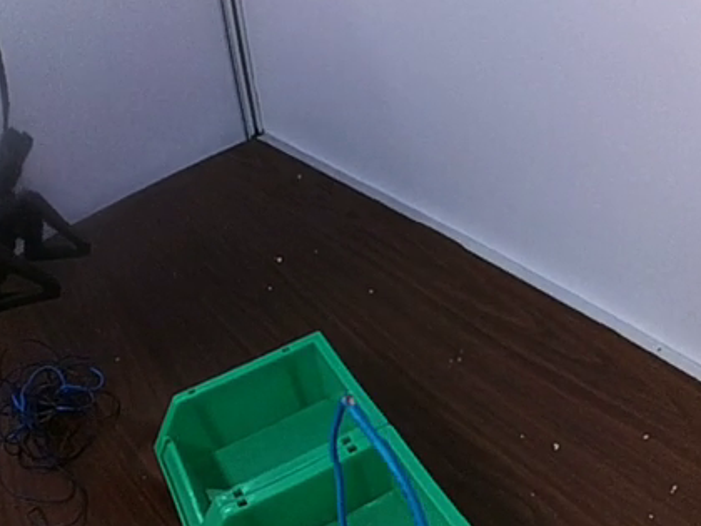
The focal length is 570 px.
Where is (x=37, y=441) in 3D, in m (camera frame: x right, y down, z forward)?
(-0.339, 0.183, 0.523)

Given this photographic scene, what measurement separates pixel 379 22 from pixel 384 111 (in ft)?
0.41

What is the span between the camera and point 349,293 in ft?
2.14

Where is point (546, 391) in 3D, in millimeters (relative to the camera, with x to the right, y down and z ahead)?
(185, 122, 505)

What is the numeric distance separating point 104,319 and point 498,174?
1.683 ft

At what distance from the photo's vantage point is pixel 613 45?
1.462 ft

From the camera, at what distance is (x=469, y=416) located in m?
0.50

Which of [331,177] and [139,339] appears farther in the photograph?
[331,177]

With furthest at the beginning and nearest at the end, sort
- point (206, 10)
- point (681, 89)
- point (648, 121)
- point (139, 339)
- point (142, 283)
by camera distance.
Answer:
1. point (206, 10)
2. point (142, 283)
3. point (139, 339)
4. point (648, 121)
5. point (681, 89)

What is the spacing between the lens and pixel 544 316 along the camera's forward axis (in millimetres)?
586

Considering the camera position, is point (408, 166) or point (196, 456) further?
point (408, 166)

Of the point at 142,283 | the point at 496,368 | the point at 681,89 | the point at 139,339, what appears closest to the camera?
the point at 681,89

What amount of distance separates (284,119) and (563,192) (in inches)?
22.12

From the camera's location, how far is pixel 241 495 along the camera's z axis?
1.237ft

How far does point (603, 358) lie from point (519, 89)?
0.958 feet

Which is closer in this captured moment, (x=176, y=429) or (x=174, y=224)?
(x=176, y=429)

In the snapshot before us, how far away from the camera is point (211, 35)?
95.5 centimetres

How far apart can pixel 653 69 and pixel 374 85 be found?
39.9 centimetres

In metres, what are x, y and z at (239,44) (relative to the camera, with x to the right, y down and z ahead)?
(-0.209, -0.397, 0.975)

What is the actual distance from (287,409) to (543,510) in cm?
24.5

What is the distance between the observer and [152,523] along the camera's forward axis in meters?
0.44

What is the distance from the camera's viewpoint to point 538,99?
0.54m

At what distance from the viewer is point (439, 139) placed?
690mm
